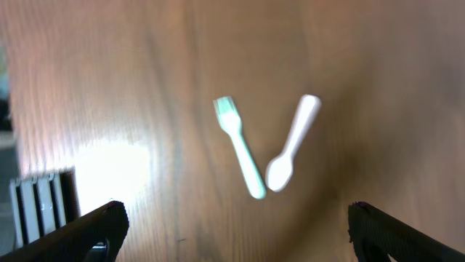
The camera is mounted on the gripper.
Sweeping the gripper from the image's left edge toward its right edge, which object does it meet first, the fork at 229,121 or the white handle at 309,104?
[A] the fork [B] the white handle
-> A
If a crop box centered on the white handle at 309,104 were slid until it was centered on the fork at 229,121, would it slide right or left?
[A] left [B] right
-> A
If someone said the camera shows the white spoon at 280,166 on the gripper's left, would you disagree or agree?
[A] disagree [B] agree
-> A
